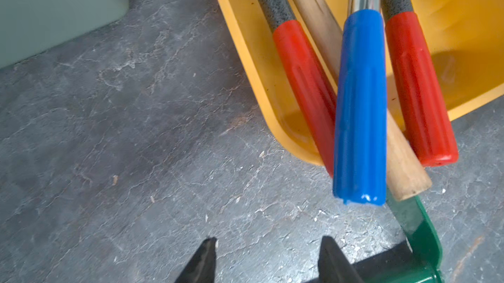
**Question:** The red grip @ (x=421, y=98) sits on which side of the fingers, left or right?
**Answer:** Right

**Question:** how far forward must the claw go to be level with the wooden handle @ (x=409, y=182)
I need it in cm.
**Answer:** 5.3 centimetres

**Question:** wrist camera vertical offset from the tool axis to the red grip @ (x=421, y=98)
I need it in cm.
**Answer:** Up 2.9 centimetres

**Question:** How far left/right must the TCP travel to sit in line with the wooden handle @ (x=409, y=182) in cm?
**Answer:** Right 8.9 centimetres

